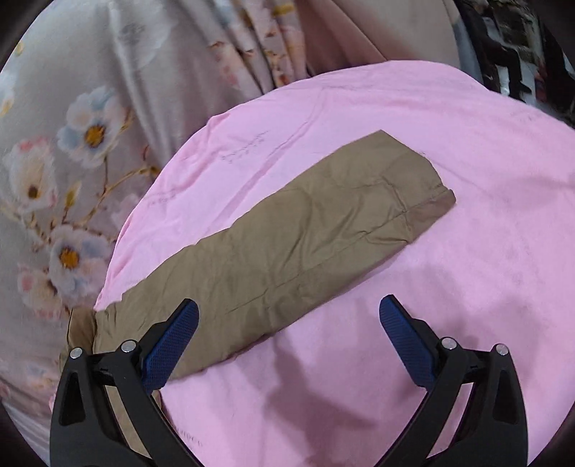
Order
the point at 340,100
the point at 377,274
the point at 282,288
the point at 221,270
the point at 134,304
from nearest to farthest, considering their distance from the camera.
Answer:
the point at 377,274 → the point at 282,288 → the point at 221,270 → the point at 134,304 → the point at 340,100

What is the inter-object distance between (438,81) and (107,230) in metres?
0.744

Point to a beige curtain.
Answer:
(359,28)

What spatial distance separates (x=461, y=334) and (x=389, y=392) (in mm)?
54

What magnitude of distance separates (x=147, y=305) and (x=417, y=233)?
296 millimetres

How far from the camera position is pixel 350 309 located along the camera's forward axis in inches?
5.55

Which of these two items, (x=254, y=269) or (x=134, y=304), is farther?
(x=134, y=304)

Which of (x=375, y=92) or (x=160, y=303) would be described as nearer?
(x=160, y=303)

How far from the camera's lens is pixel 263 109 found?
0.387m

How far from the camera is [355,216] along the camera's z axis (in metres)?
0.155

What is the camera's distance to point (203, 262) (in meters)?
0.222

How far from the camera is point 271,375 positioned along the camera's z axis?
14.2 cm

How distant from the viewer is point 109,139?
1.049ft

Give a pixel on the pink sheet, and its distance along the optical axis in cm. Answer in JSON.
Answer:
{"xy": [431, 287], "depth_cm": 11.6}

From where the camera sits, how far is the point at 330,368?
0.410 feet

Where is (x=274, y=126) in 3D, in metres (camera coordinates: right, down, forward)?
(-0.022, -0.185, 0.348)

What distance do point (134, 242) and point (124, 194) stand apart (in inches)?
4.56

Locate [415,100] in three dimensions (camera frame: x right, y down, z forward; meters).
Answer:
(0.168, -0.177, 0.216)

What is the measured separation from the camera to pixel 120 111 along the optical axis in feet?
1.002
